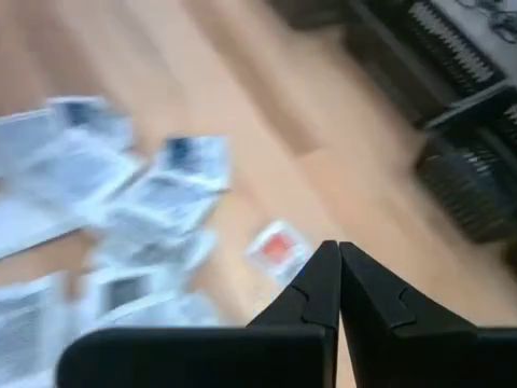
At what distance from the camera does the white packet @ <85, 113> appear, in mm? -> Depth: 235 mm.
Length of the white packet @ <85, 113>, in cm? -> My estimate is 5.9 cm.
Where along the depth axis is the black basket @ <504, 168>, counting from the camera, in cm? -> Approximately 35.7 cm.
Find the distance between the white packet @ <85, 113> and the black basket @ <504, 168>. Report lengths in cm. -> About 37.4 cm.
